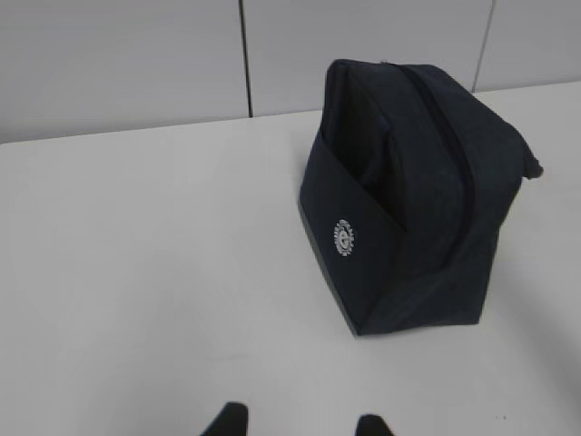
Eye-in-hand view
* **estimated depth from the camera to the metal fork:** no metal fork in view
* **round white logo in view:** yes
